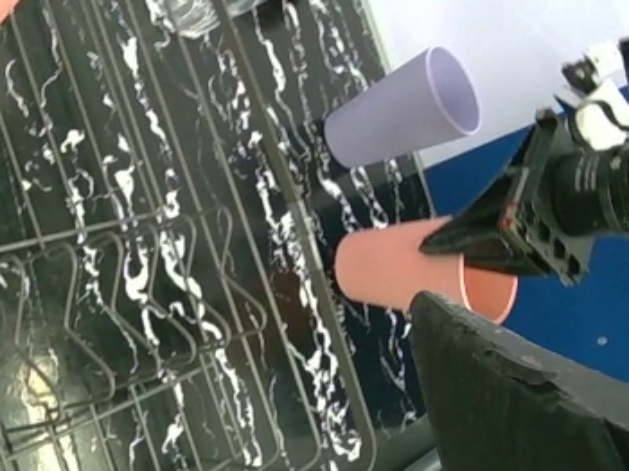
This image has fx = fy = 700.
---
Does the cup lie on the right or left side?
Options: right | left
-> right
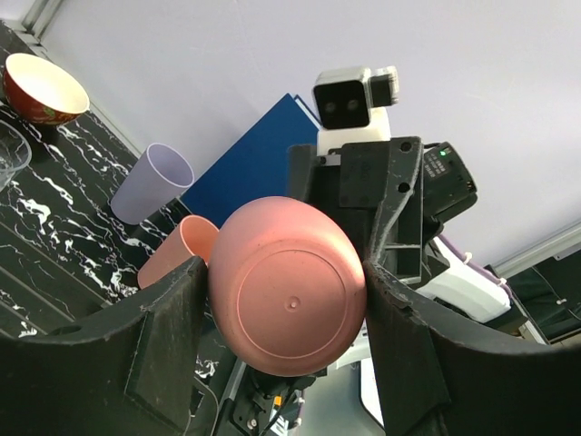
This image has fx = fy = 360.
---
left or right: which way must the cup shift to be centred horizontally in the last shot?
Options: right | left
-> right
